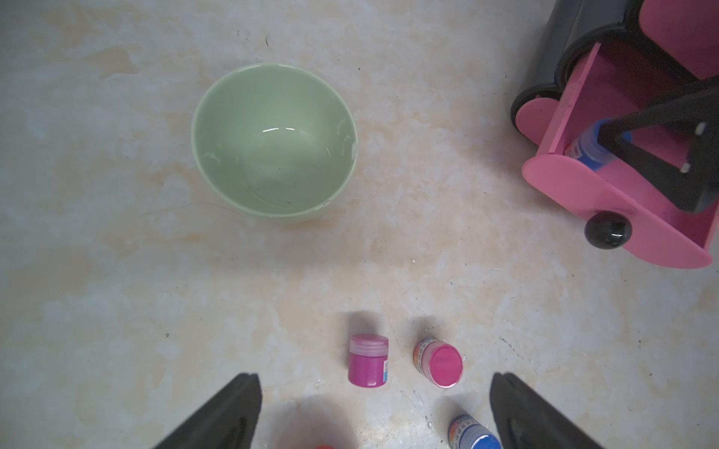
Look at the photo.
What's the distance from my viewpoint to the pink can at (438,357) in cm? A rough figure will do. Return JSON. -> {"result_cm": 21}
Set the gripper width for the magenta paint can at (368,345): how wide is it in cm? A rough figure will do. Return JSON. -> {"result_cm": 3}
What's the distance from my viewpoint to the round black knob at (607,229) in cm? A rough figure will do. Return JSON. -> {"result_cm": 20}
